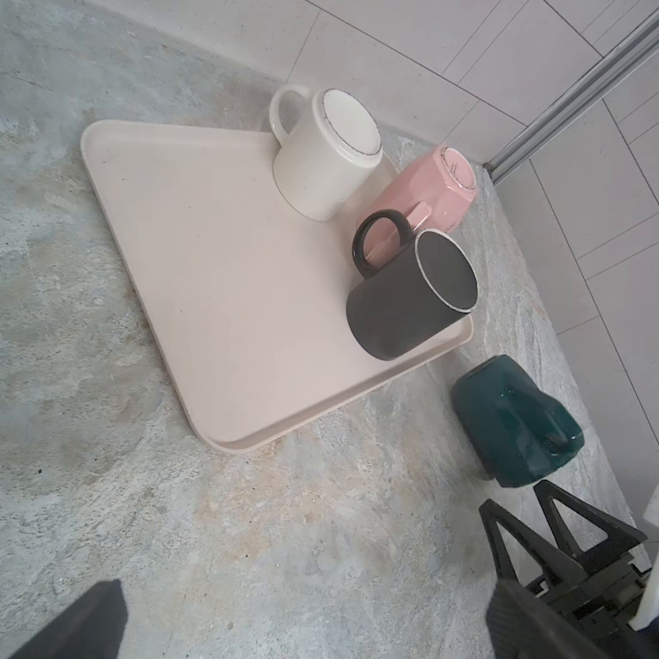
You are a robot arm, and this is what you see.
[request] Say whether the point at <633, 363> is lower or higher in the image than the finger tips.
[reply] Higher
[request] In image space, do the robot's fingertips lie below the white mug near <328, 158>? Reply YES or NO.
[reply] YES
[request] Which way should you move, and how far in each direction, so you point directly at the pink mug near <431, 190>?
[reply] Right 11.5 centimeters, up 5.6 centimeters
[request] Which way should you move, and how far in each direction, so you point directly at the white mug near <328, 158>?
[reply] Right 1.7 centimeters, up 8.2 centimeters
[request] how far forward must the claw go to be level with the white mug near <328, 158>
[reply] Around 34.1 centimeters
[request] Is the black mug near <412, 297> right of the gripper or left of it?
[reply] Right
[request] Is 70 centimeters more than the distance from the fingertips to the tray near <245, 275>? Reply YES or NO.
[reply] YES
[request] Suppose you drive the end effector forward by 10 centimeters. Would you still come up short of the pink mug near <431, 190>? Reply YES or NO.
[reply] YES
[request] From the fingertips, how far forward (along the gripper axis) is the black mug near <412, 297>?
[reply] Around 26.3 centimeters
